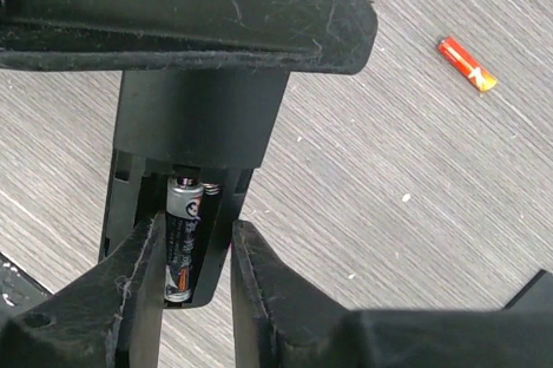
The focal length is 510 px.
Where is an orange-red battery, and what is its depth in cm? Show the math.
Pixel: (478, 76)
Edge pixels: (442, 40), (489, 87)
Size in pixels = √((489 - 442)² + (87 - 40)²) = 66 px
Actual size ≈ 4.3 cm
Depth = focal length · actual size / size in pixels = 510 · 4.3 / 66 = 33.2 cm
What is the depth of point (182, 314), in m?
0.32
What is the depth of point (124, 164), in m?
0.13
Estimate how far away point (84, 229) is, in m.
0.31
